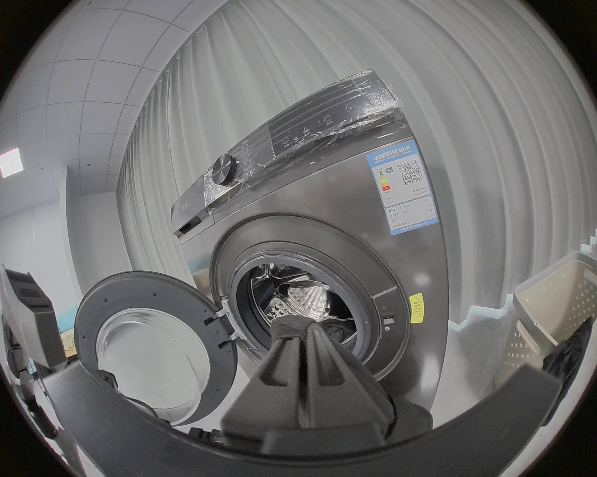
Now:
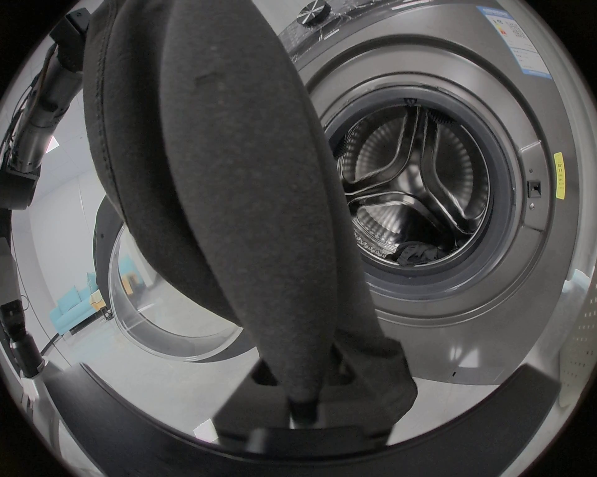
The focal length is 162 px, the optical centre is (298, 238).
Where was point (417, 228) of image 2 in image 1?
[336, 303]
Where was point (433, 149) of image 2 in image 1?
hidden
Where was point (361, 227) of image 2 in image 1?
[292, 304]
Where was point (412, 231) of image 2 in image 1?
[332, 306]
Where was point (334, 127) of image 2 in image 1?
[242, 271]
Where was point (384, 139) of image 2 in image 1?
hidden
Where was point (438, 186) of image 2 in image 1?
hidden
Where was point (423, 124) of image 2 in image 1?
hidden
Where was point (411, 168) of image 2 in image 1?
hidden
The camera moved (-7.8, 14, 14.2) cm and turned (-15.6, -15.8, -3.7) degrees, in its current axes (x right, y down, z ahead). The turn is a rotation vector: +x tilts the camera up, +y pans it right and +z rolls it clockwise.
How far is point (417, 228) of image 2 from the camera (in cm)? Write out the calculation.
In image 1: (336, 303)
Lens distortion: too large to triangulate
Depth by eye: about 44.8 cm
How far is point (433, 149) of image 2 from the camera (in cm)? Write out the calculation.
In image 1: hidden, so can't triangulate
Depth by eye: about 31.8 cm
